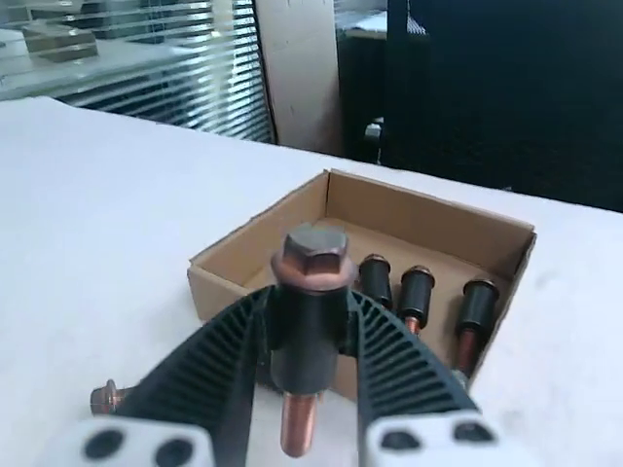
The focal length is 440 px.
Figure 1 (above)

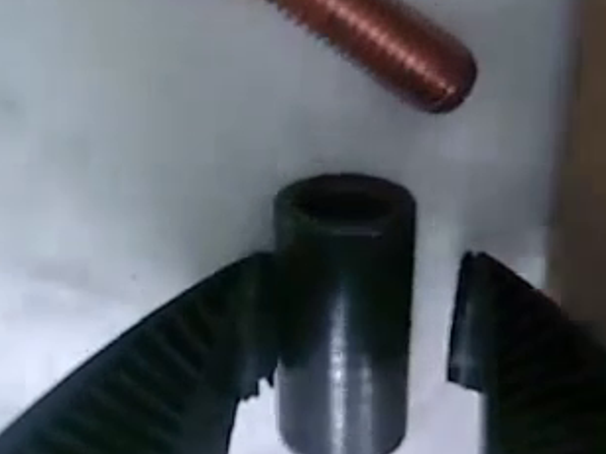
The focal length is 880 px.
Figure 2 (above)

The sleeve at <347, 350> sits 11.9 centimeters from the camera.
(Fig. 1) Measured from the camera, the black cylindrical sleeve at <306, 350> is 12.0 centimeters away.
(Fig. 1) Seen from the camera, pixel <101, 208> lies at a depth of 42.0 centimeters.
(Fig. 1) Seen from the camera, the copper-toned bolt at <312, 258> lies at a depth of 11.0 centimeters.
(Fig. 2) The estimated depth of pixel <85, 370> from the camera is 10.3 centimeters.
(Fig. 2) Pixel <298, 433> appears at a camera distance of 12.8 centimeters.
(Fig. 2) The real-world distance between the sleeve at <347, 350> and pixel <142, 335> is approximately 2.8 centimeters.
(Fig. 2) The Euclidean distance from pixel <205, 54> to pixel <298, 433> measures 5.5 centimeters.
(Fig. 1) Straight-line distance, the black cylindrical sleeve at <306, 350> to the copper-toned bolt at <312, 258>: 2.8 centimeters.
